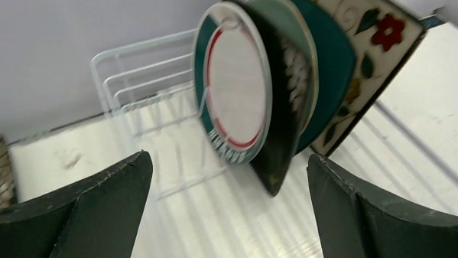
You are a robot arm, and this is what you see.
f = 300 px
1. Nudging the cream square floral plate at (383,31) so it sits nearer the image's vertical centre line means moving it which way, right or left? Return JSON.
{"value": "left"}
2. Which side edge, left or right, would the cream square floral plate at (383,31) leave the frame through if it took the shortest horizontal path out? Return JSON.
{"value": "right"}
